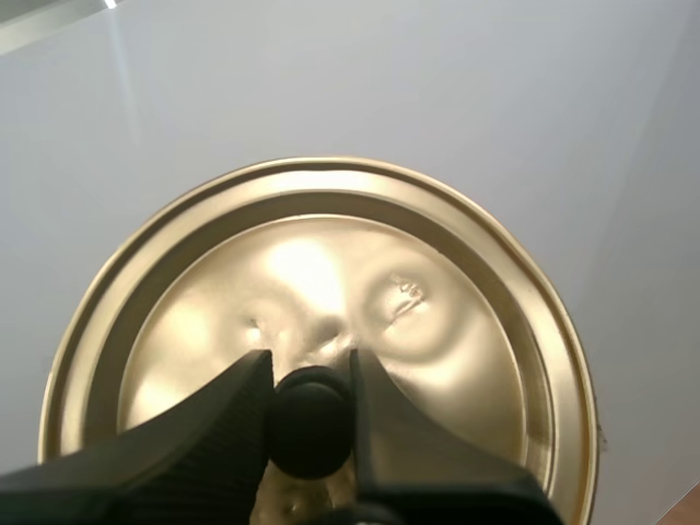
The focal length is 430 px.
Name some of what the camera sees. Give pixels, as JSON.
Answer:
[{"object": "lid", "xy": [329, 275]}]

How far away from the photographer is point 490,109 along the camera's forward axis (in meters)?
0.490

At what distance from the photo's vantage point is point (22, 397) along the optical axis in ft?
1.353

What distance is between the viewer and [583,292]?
1.552 feet

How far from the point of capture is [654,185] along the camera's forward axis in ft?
1.626

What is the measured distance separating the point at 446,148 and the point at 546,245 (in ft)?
0.510

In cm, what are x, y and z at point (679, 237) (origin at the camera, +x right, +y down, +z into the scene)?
(38.7, -2.8, 50.6)

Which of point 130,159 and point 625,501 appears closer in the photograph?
point 130,159

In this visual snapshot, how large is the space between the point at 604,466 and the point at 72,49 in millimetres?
787

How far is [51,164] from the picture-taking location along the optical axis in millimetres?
445

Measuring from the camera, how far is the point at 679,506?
56.3 centimetres

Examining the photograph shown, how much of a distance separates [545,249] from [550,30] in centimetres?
27.3

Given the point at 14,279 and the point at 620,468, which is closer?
the point at 14,279

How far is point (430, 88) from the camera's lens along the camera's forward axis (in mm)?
489

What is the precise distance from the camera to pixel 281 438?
0.374 feet

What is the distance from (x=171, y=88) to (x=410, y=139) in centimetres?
27.3

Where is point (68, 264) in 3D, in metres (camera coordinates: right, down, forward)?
(-0.297, 0.003, 0.432)
